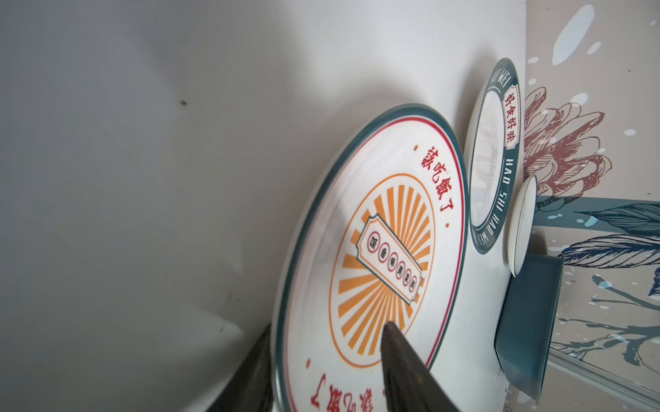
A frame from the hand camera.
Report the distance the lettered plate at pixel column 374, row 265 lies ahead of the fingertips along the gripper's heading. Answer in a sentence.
The approach-axis offset between the TCP and the lettered plate at pixel column 374, row 265 is 3.9 centimetres.
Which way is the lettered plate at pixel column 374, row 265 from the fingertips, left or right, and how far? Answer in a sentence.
The TCP must translate sideways to align with the lettered plate at pixel column 374, row 265, by 2.7 centimetres to the right.
